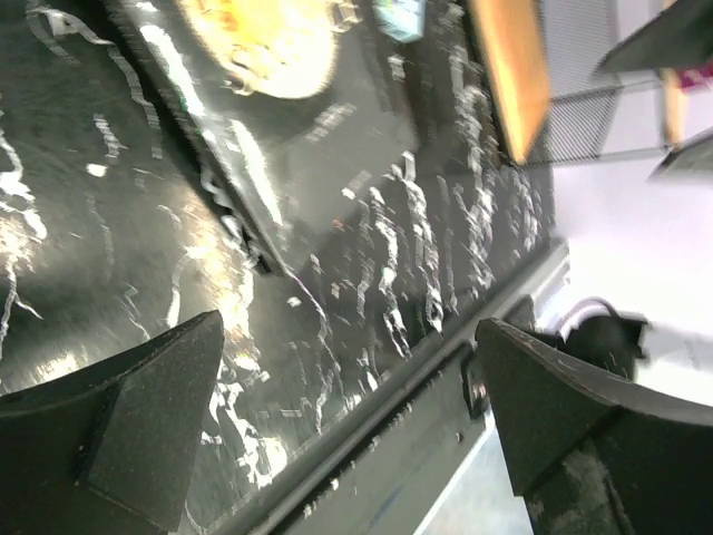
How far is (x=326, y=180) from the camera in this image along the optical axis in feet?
0.843

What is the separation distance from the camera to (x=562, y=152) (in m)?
0.524

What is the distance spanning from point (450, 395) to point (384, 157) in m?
0.258

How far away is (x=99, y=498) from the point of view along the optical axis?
77mm

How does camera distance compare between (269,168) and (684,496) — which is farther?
(269,168)

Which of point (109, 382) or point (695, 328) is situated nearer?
point (109, 382)

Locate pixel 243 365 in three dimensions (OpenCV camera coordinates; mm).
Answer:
(-66, 53, 248)

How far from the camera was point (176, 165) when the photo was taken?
212 millimetres

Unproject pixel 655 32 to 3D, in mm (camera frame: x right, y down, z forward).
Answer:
(161, -129, 232)

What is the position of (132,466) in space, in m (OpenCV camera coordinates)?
(-0.047, 0.040, 0.089)

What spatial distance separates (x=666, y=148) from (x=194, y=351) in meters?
0.488

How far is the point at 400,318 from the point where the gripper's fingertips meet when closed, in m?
0.222

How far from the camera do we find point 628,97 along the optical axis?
0.615 meters

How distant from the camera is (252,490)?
0.844ft

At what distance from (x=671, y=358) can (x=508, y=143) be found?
0.278 meters

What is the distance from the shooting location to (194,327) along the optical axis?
0.125 meters

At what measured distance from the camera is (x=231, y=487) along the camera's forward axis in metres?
0.246

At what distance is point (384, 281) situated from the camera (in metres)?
0.347

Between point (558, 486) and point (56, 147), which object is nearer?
point (558, 486)

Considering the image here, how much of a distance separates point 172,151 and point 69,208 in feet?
0.178

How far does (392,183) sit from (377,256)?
0.202 feet

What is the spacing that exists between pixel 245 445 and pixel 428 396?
0.667 ft

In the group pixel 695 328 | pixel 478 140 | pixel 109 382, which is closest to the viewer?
pixel 109 382

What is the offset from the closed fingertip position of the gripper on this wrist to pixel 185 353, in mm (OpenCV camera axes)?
(-44, 3, -34)

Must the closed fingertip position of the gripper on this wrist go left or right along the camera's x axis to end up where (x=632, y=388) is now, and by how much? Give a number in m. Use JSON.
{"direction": "right", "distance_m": 0.057}

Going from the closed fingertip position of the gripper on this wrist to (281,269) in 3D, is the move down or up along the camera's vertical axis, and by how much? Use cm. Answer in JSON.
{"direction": "up", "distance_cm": 2.1}

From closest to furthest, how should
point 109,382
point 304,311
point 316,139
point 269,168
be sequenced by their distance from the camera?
1. point 109,382
2. point 269,168
3. point 316,139
4. point 304,311
